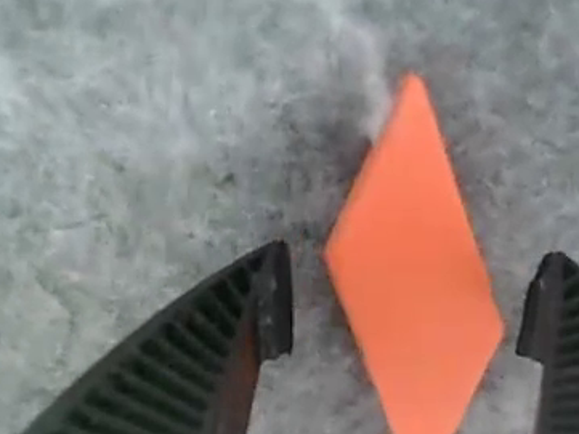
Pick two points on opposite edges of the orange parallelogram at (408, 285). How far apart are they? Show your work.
True size ≈ 2.5 cm
Edges: (344, 306), (483, 261)
Size in the image = √((483 − 344)² + (306 − 261)²) = 146 px
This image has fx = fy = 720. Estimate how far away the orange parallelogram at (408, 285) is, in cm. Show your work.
Depth = focal length × true size / size in the image = 720 × 2.5 / 146 = 12.3 cm
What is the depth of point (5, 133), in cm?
11.9
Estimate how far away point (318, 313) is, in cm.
13.4
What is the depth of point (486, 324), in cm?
12.6
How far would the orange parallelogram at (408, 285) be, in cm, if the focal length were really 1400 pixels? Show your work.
Depth = focal length × true size / size in the image = 1400 × 2.5 / 146 = 24.0 cm
